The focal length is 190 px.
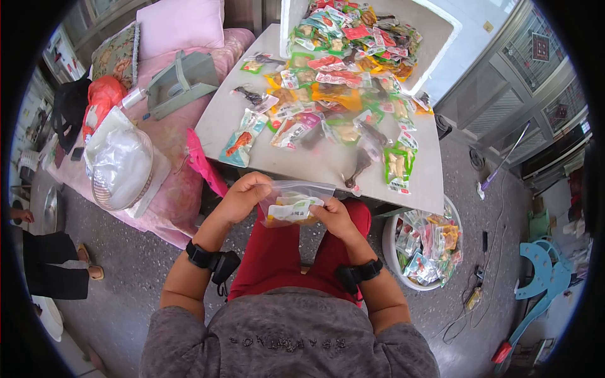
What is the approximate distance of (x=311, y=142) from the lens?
48.9cm

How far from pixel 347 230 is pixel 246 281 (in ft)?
0.939

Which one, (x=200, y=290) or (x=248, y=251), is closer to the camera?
(x=200, y=290)

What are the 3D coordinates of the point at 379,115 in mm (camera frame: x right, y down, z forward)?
(239, -234, 542)

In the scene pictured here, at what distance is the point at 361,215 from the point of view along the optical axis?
52.1 centimetres

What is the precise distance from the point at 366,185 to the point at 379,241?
1.829ft

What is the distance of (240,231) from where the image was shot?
0.860 m

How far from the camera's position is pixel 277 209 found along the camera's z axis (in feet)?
1.131

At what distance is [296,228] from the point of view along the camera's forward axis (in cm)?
48.7

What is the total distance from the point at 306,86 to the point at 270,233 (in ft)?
1.447

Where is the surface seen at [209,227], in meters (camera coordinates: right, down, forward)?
(-0.158, 0.063, 0.290)

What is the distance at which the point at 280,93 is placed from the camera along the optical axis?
51.7 centimetres

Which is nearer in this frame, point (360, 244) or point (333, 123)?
point (360, 244)

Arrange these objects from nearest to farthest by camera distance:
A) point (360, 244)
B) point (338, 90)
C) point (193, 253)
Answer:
point (193, 253)
point (360, 244)
point (338, 90)

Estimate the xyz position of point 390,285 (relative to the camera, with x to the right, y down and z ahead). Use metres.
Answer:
(0.174, 0.193, 0.325)

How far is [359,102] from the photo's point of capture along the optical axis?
531 mm

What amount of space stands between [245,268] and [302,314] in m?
0.264

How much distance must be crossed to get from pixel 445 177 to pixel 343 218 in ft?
3.774

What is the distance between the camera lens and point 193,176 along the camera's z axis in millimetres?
579

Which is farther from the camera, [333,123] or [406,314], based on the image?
[333,123]

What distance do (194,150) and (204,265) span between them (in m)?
0.314

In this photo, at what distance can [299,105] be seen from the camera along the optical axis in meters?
0.495

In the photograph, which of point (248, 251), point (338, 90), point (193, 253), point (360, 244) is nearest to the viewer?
point (193, 253)
